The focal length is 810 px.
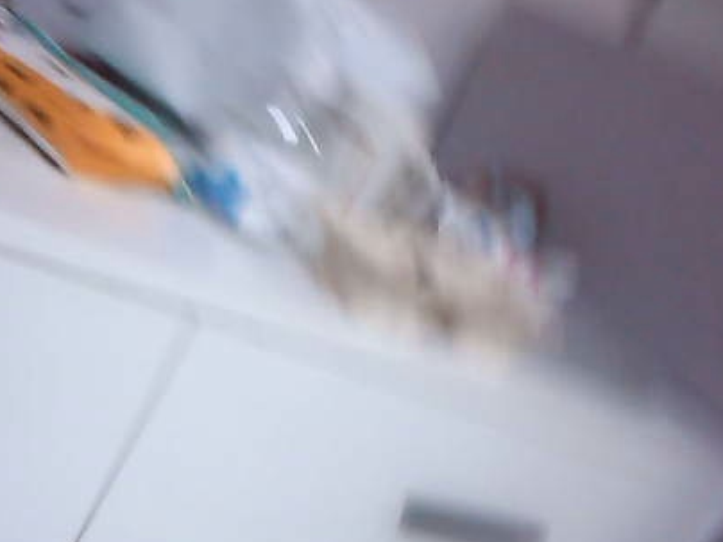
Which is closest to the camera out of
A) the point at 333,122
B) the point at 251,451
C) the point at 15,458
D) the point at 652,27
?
the point at 15,458

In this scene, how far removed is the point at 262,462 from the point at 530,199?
63.1cm

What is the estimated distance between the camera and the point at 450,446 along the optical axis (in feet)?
1.953

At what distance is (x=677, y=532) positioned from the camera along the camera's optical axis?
779mm

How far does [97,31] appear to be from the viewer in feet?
2.249

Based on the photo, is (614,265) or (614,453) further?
(614,265)

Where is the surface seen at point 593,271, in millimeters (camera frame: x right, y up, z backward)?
(267, -1, -969)

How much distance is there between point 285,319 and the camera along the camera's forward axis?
1.600ft

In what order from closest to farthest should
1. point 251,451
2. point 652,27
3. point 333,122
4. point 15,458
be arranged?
point 15,458, point 251,451, point 333,122, point 652,27

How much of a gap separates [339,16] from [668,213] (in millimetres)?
438

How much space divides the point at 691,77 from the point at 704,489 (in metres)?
0.443

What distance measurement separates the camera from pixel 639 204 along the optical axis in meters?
0.944

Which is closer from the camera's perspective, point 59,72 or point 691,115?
point 59,72

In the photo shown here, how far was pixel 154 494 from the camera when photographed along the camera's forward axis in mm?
500

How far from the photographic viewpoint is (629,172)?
0.963m

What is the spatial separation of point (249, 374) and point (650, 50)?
0.699 m

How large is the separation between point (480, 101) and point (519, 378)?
604 mm

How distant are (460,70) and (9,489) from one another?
91.9 cm

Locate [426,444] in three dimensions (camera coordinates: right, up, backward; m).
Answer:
(0.047, -0.125, -0.584)

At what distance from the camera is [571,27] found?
3.496 feet

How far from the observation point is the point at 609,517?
0.722 meters

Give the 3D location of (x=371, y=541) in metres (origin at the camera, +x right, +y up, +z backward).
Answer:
(0.008, -0.205, -0.607)

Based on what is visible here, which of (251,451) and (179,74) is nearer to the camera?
(251,451)
